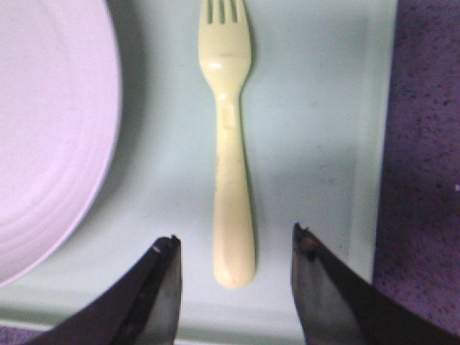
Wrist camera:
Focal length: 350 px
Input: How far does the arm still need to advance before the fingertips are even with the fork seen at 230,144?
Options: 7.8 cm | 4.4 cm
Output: 7.8 cm
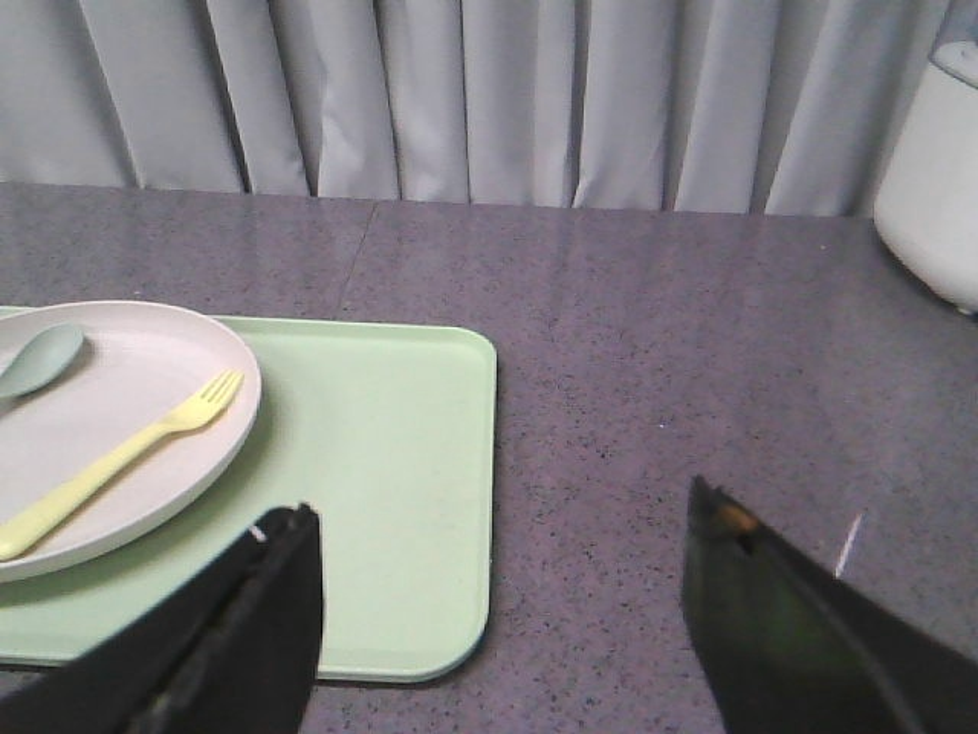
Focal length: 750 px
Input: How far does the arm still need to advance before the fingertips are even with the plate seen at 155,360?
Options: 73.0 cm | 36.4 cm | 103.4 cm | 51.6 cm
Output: 36.4 cm
